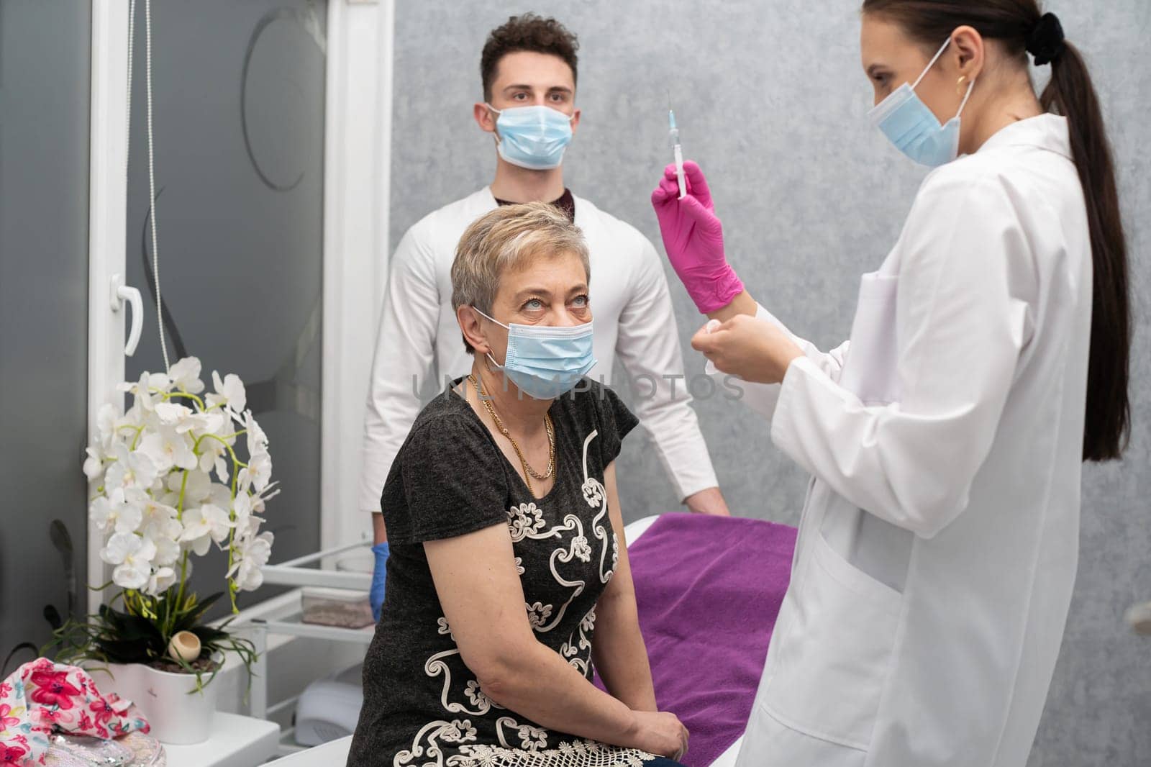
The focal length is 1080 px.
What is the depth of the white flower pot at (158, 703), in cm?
202.5
